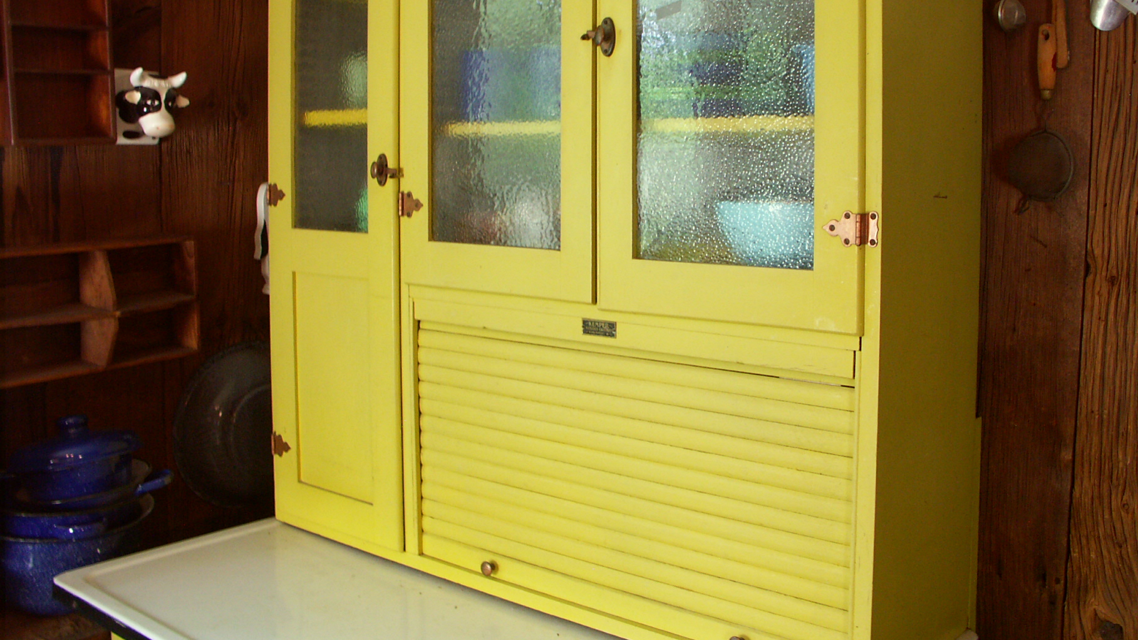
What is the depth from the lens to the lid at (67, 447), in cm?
157.8
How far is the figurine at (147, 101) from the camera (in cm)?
172.0
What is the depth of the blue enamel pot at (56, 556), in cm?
158.4
